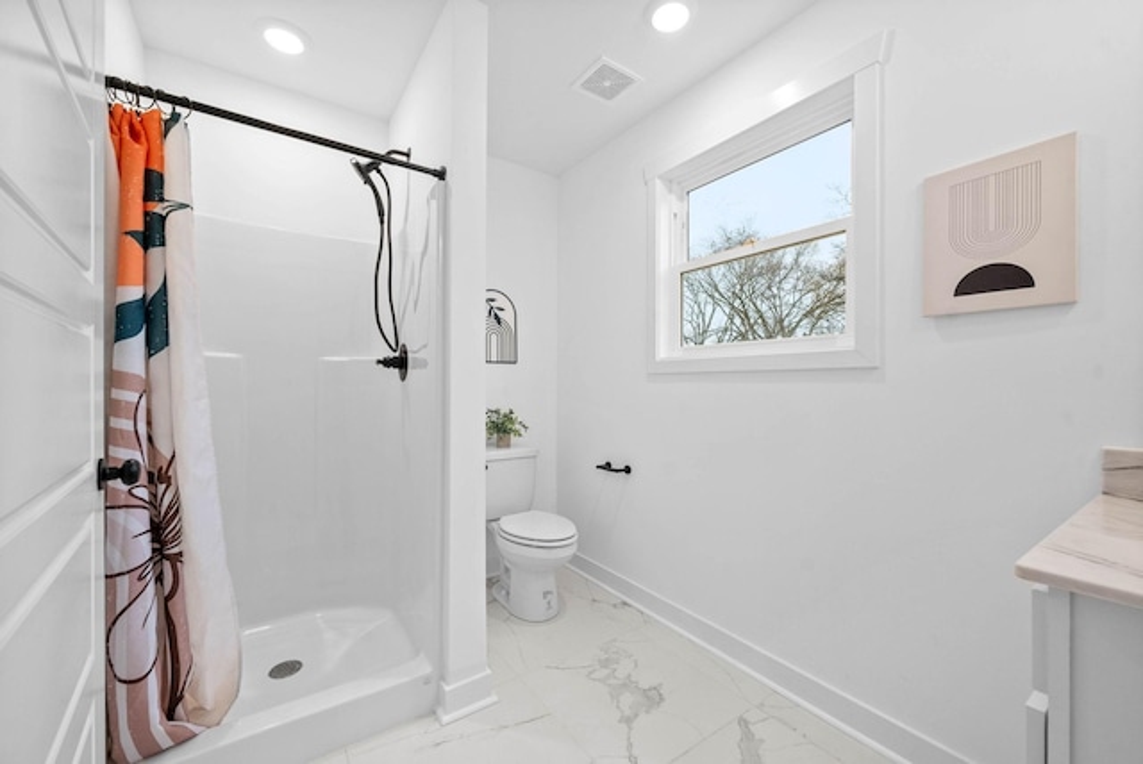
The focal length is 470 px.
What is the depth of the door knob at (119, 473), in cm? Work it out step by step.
Opposite edges: (96, 473), (141, 473)
True span ≈ 9.0 cm
Apparent span = 141 - 96 = 45 px
Distance from the camera = focal length * true span / apparent span = 470 * 9.0 / 45 = 94.0 cm
